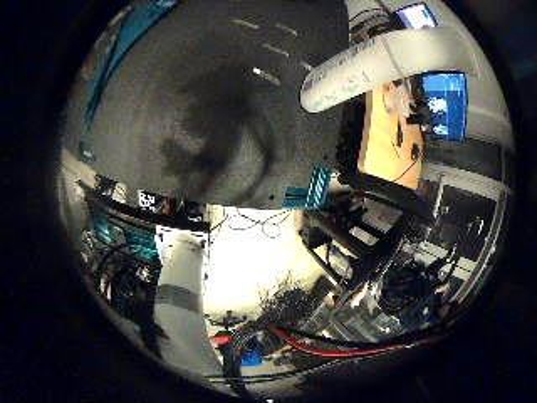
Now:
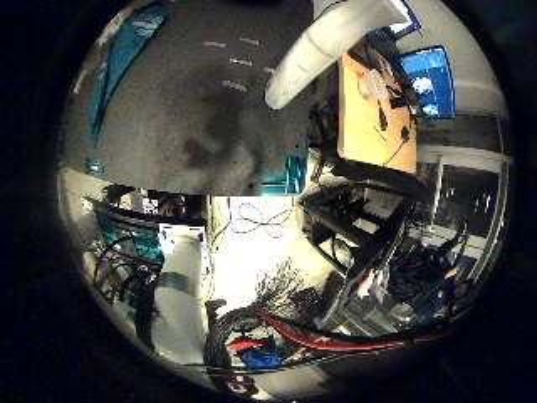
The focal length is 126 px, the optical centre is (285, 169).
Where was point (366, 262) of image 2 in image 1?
[364, 275]
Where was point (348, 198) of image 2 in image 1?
[347, 206]
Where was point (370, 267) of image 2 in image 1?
[366, 280]
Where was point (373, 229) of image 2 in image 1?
[368, 239]
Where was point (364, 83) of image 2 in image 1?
[390, 97]
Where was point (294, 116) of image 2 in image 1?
[327, 123]
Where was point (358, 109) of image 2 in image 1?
[380, 122]
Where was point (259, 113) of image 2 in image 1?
[289, 113]
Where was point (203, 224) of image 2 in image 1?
[205, 227]
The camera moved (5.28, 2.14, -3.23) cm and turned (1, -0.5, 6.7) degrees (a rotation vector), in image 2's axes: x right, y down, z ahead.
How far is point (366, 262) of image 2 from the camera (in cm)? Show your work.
Match in image 1: (364, 275)
Lens distortion: too large to triangulate
Estimated depth ≈ 42.4 cm
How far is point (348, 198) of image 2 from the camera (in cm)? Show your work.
Match in image 1: (347, 206)
Lens distortion: small
Corrected for the turn = (347, 206) rotated by (-1, 0.5, -6.7) degrees = (353, 201)
Shift in x = 353 − 348 = 5 px, too small to triangulate
Estimated depth ≈ 137.9 cm
